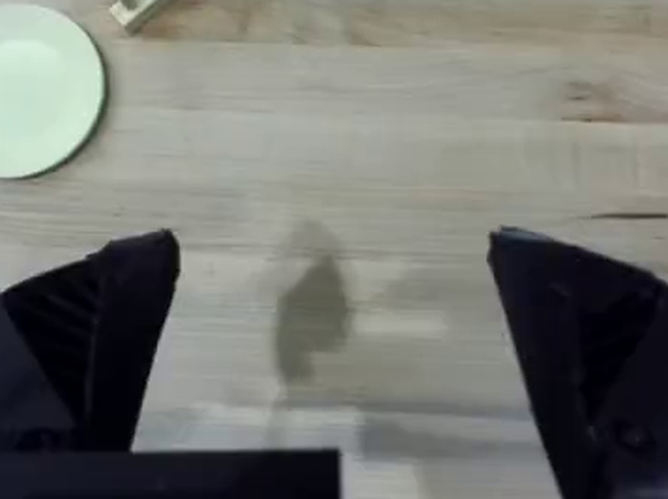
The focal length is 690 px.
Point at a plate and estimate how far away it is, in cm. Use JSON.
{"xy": [15, 77], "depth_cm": 44.0}
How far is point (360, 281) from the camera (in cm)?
41.3
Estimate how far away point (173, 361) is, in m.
0.410
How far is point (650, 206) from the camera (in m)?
0.413
